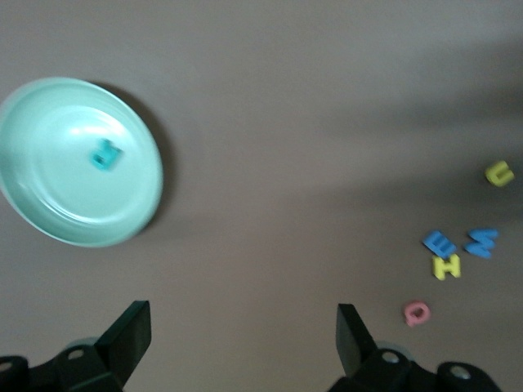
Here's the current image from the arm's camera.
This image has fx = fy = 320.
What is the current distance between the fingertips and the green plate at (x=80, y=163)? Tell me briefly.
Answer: Something like 13 in.
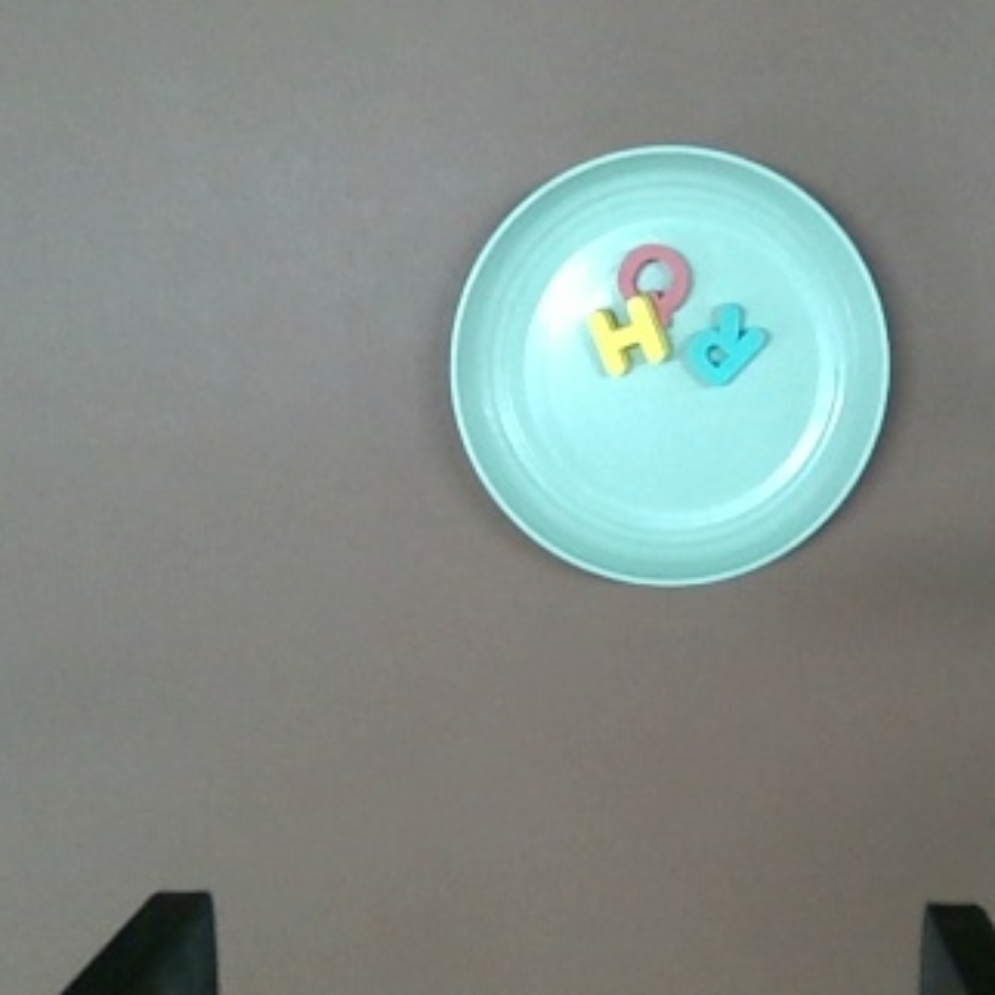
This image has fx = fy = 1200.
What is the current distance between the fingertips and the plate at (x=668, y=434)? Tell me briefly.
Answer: Something like 16 in.
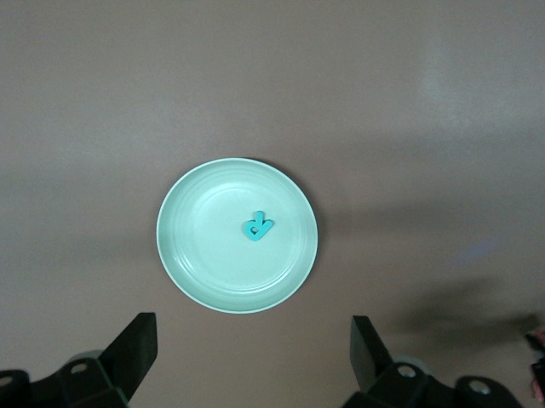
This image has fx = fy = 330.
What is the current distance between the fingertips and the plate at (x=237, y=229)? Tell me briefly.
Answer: Something like 10 in.
